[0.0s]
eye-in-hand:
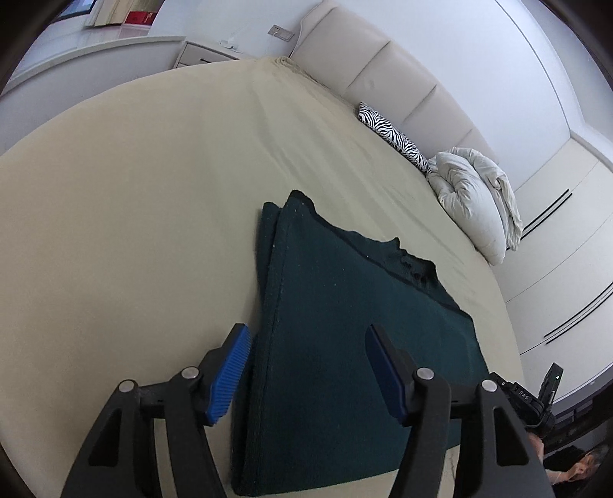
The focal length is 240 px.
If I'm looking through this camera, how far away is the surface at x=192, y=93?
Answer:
Roughly 292mm from the viewpoint.
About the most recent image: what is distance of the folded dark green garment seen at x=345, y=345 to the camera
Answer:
That's 177mm.
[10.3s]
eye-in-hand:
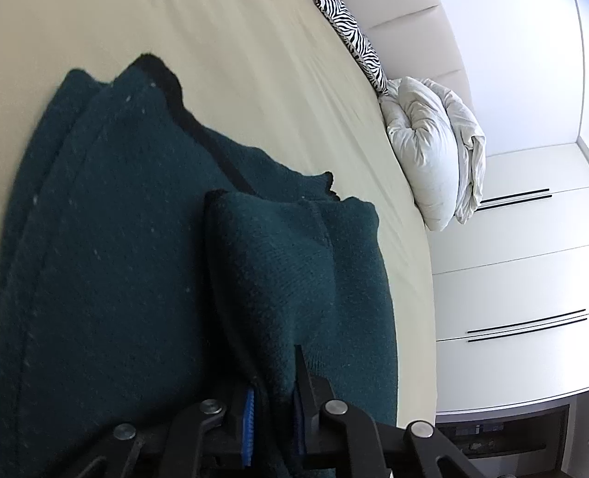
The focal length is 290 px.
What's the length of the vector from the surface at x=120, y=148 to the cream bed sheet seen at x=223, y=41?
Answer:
approx 189mm
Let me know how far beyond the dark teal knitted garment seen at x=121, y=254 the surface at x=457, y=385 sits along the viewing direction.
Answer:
1422mm farther.
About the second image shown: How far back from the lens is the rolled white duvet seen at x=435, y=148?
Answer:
I'd estimate 968mm.
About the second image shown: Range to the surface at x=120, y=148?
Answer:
About 93mm.
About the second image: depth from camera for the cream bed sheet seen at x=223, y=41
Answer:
210mm from the camera.
